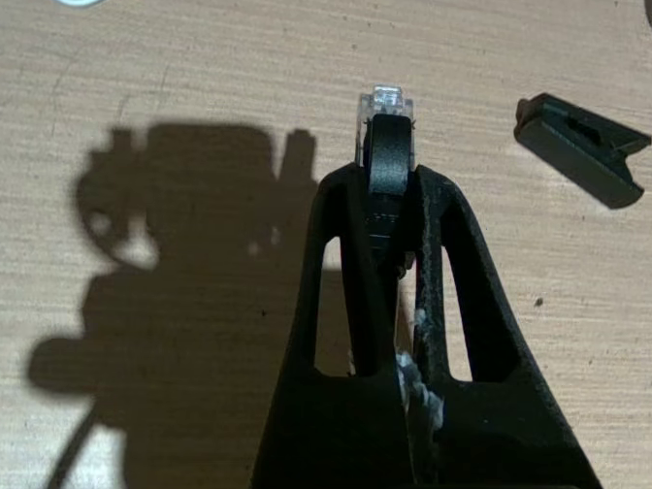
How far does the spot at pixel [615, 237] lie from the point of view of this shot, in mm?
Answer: About 287 millimetres
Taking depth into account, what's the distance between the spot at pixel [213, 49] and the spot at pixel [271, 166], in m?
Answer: About 0.057 metres
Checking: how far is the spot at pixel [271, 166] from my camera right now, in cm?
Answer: About 25.9 centimetres
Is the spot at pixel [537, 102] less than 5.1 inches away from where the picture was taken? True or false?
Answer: False
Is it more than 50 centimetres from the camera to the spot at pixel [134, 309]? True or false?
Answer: False
